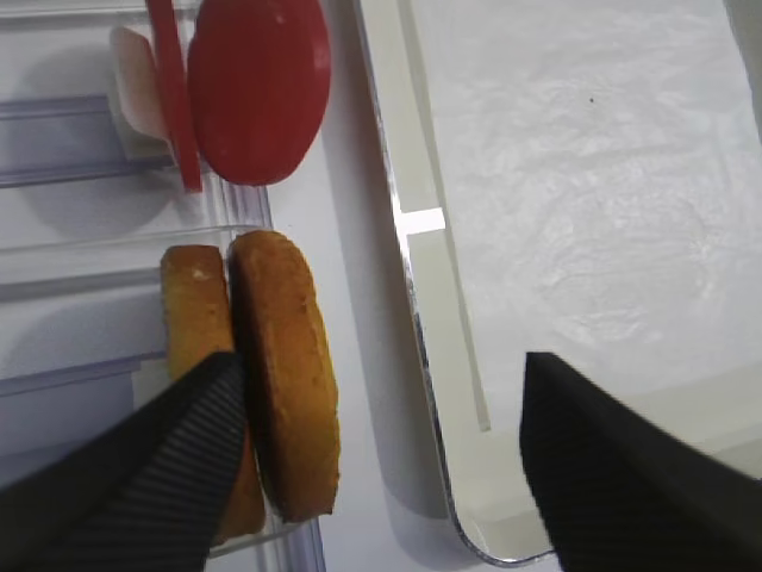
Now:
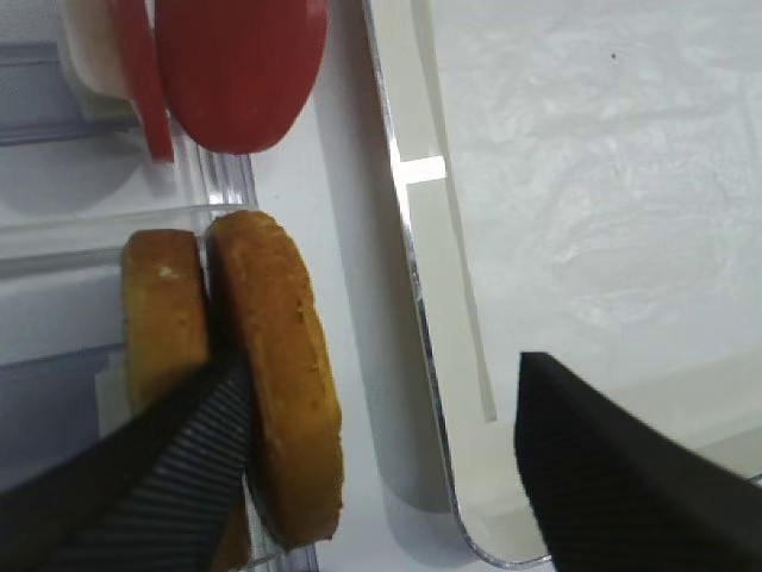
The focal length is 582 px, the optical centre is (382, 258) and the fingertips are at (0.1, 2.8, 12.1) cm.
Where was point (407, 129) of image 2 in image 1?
[404, 166]
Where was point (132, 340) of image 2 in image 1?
[171, 327]
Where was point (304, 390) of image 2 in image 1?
[306, 368]
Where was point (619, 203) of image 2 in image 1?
[601, 231]
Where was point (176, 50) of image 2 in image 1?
[206, 99]
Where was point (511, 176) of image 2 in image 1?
[500, 207]
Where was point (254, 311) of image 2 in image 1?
[266, 304]
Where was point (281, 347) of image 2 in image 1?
[288, 332]
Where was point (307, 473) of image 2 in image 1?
[309, 441]
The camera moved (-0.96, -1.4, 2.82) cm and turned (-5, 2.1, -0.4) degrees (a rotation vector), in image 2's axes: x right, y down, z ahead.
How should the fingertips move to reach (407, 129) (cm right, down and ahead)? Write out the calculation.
In image 1: (404, 166)
Lens distortion: small
Corrected for the turn = (404, 166) rotated by (5, -2.1, 0.4) degrees = (384, 113)
Shift in x = 384 - 407 = -23 px
Pixels from centre = 384 - 382 = 2 px
Depth = (focal length * move right - pixels from centre * move ahead) / shift = (582 * (-0.96) - 2 * 2.82) / (-23) = (-558.72 - 5.64) / (-23) = -564.36 / (-23) = 24.5 cm
Right of the camera = (x - centre x) * depth / focal length = (407 - 382) * 24.5 / 582 = 1.1 cm
Down from the camera = (y - centre y) * depth / focal length = (129 - 258) * 24.5 / 582 = -5.4 cm
Offset = (right, down, depth) - fingertips = (1.1, -5.4, 24.5) - (0.1, 2.8, 12.1) = (1.0, -8.2, 12.4) cm
Between the fingers? no
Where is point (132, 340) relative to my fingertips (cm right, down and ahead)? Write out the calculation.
In image 1: (171, 327)
Lens distortion: small
Corrected for the turn = (171, 327) rotated by (5, -2.1, 0.4) degrees = (148, 275)
Shift in y = 275 - 340 = -65 px
Pixels from centre = 275 - 258 = 17 px
Depth = (focal length * move down - pixels from centre * move ahead) / shift = (582 * (-1.4) - 17 * 2.82) / (-65) = (-814.8 - 47.94) / (-65) = -862.74 / (-65) = 13.3 cm
Right of the camera = (x - centre x) * depth / focal length = (132 - 382) * 13.3 / 582 = -5.7 cm
Down from the camera = (y - centre y) * depth / focal length = (340 - 258) * 13.3 / 582 = 1.9 cm
Offset = (right, down, depth) - fingertips = (-5.7, 1.9, 13.3) - (0.1, 2.8, 12.1) = (-5.8, -0.9, 1.2) cm
Between the fingers? no
